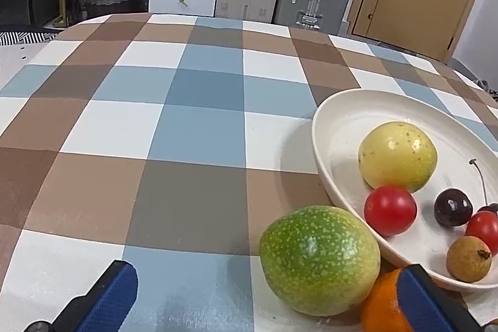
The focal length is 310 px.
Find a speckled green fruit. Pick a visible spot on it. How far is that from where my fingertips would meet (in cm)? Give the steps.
Where the fingertips would meet: at (265, 254), depth: about 13.1 cm
Speckled green fruit: at (318, 253), depth: about 11.5 cm
Forward = object depth - fingertip depth = 11.5 - 13.1 = -1.6 cm
Right of the fingertips: about 2.0 cm
Down from the fingertips: about -0.5 cm
Total distance = sqrt(forward^2 + right^2 + down^2) = sqrt((-1.6)^2 + 2.0^2 + (-0.5)^2) = 2.6 cm
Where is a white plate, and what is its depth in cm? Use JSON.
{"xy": [349, 115], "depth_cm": 25.2}
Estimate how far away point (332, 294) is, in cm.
11.3
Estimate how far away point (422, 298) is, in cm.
8.4
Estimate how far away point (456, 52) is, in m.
2.058
